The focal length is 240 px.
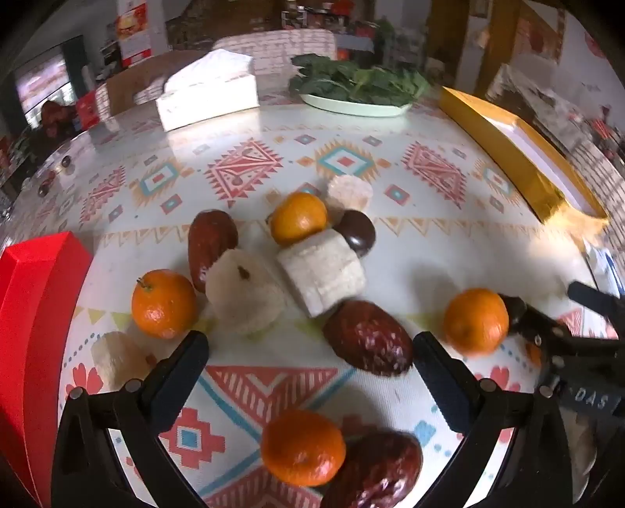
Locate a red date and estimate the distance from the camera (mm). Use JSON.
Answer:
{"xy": [367, 336], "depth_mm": 91}

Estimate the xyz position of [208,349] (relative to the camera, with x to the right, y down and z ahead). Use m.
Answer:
(-0.051, 0.042, 0.106)

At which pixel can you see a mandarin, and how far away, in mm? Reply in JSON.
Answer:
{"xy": [303, 448], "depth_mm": 64}

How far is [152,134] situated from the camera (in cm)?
26.6

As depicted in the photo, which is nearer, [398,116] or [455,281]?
[455,281]

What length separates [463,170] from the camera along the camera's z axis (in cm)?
20.6

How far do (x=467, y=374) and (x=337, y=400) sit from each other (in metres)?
0.059

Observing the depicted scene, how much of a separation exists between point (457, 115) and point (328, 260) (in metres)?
0.376

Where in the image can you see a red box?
[37,313]

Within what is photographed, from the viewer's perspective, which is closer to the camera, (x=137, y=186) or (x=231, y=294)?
(x=231, y=294)

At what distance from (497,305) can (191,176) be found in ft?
0.803

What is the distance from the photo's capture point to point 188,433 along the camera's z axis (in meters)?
0.085

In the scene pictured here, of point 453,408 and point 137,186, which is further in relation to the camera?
point 137,186

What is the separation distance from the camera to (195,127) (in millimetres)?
258

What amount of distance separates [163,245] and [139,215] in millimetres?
56

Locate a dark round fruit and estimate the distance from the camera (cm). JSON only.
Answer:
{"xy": [358, 233], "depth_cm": 12.6}

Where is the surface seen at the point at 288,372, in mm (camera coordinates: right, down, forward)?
(-11, 52, 106)

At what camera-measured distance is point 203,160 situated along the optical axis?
0.206 metres

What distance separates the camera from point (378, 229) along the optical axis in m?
0.154

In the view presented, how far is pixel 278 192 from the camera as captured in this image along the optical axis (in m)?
0.174

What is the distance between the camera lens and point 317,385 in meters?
0.102
